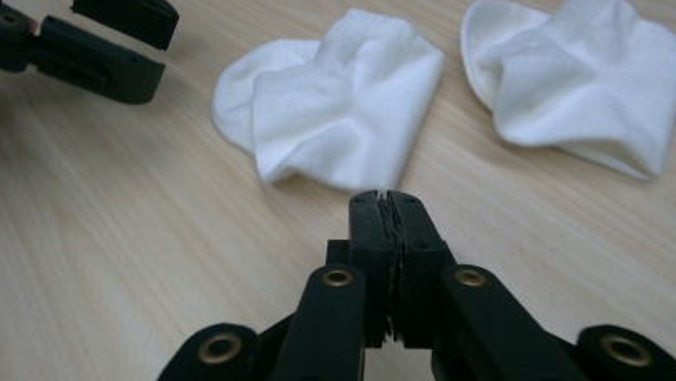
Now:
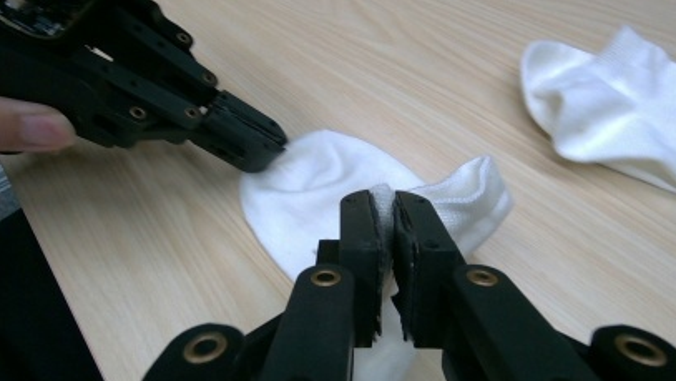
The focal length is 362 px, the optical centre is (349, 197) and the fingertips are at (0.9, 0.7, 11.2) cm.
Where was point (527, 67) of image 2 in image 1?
[467, 30]
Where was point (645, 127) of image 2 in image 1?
[606, 100]
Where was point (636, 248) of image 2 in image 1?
[593, 247]
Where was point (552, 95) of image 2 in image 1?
[495, 64]
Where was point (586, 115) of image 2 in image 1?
[534, 87]
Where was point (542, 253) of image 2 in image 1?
[478, 258]
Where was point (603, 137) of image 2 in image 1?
[556, 114]
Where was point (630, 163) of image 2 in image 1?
[588, 145]
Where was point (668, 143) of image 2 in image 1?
[633, 120]
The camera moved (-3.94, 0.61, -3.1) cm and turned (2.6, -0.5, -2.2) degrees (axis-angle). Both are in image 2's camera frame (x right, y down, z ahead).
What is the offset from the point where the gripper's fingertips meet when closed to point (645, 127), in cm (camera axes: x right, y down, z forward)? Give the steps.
Same point in image 1: (606, 100)
Lens distortion: small
Corrected for the turn = (606, 100) rotated by (-2.6, 0.5, 2.2) degrees = (611, 127)
Disparity in x = 611 - 645 = -34 px
Pixels from centre = 611 - 349 = 262 px
Depth = (focal length * move right - pixels from centre * move ahead) / disparity = (362 * (-3.94) - 262 * (-3.1)) / (-34) = (-1426.28 - (-812.2)) / (-34) = -614.08 / (-34) = 18.1 cm
Right of the camera = (x - centre x) * depth / focal length = (645 - 349) * 18.1 / 362 = 14.8 cm
Down from the camera = (y - centre y) * depth / focal length = (127 - 197) * 18.1 / 362 = -3.5 cm
Offset = (right, down, depth) - fingertips = (14.8, -3.5, 18.1) - (0.9, 0.7, 11.2) = (13.9, -4.2, 6.9) cm
Between the fingers? no
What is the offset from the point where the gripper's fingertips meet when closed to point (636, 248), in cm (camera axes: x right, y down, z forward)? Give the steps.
Same point in image 1: (593, 247)
Lens distortion: small
Corrected for the turn = (593, 247) rotated by (-2.6, 0.5, 2.2) degrees = (597, 274)
Disparity in x = 597 - 636 = -39 px
Pixels from centre = 597 - 349 = 248 px
Depth = (focal length * move right - pixels from centre * move ahead) / disparity = (362 * (-3.94) - 248 * (-3.1)) / (-39) = (-1426.28 - (-768.8)) / (-39) = -657.48 / (-39) = 16.9 cm
Right of the camera = (x - centre x) * depth / focal length = (636 - 349) * 16.9 / 362 = 13.4 cm
Down from the camera = (y - centre y) * depth / focal length = (248 - 197) * 16.9 / 362 = 2.4 cm
Offset = (right, down, depth) - fingertips = (13.4, 2.4, 16.9) - (0.9, 0.7, 11.2) = (12.5, 1.7, 5.7) cm
Between the fingers? no
